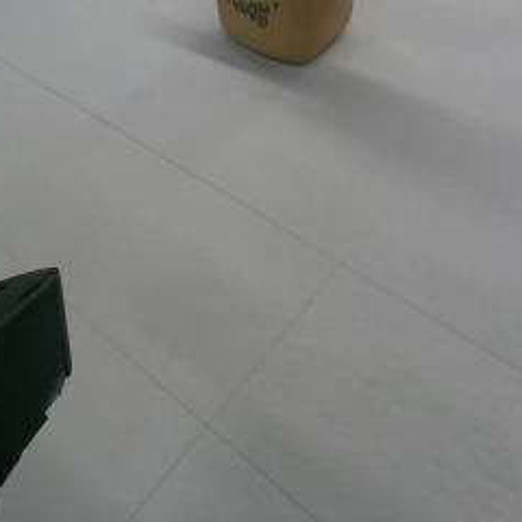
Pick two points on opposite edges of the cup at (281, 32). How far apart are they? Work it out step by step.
Actual size ≈ 7.3 cm
Endpoints: (225, 32), (342, 32)
Size in pixels = 342 - 225 = 117 px
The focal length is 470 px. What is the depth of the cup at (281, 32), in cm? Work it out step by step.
Distance from the camera = focal length × actual size / size in pixels = 470 × 7.3 / 117 = 29.3 cm
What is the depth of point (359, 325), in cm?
20.2
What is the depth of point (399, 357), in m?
0.193
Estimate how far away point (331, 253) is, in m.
0.222
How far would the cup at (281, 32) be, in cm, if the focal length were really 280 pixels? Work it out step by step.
Distance from the camera = focal length × actual size / size in pixels = 280 × 7.3 / 117 = 17.5 cm
